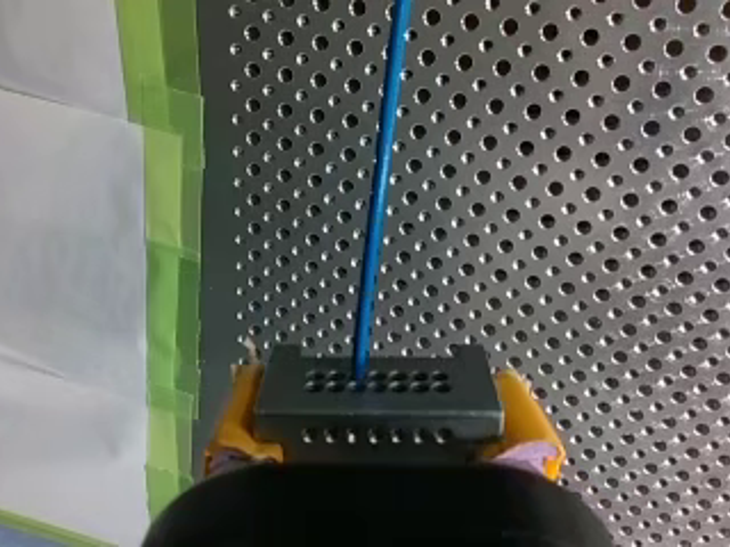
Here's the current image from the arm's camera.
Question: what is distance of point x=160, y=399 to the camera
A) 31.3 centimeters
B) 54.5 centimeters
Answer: B) 54.5 centimeters

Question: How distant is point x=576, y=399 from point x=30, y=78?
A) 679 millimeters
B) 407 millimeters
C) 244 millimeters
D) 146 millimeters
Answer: B) 407 millimeters

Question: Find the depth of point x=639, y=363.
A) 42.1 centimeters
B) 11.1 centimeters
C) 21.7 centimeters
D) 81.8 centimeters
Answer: A) 42.1 centimeters

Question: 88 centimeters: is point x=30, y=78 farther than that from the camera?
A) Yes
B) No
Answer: B) No

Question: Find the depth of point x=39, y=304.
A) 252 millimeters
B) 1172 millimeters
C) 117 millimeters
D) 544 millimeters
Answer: D) 544 millimeters

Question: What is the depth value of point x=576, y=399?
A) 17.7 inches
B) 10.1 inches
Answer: A) 17.7 inches

